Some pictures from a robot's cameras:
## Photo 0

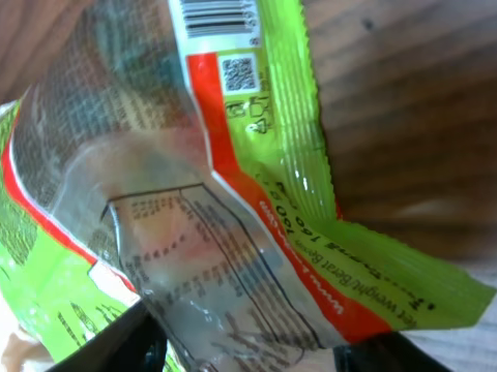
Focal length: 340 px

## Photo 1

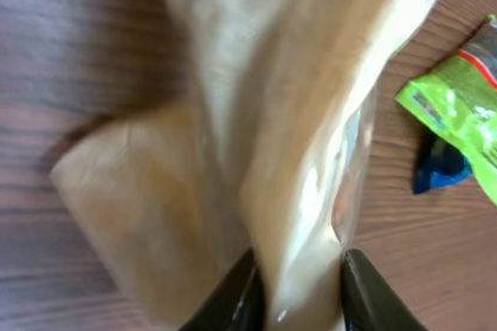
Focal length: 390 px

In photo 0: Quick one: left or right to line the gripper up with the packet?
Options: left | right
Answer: left
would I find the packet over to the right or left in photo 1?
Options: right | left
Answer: right
